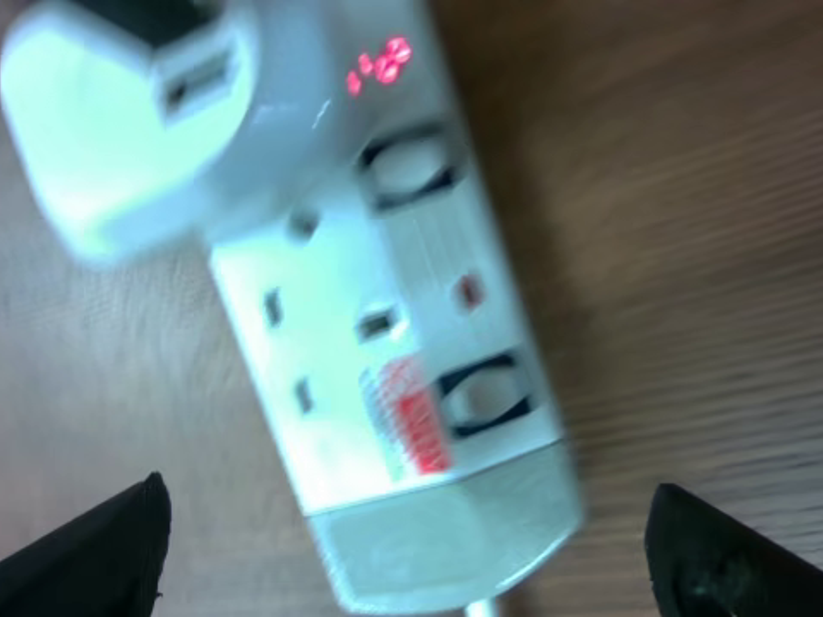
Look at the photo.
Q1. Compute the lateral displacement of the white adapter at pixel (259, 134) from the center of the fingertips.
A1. left 0.026 metres

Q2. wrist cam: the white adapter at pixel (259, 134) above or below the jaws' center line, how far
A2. up 0.058 metres

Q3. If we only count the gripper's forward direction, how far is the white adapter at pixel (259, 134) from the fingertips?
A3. 0.027 metres

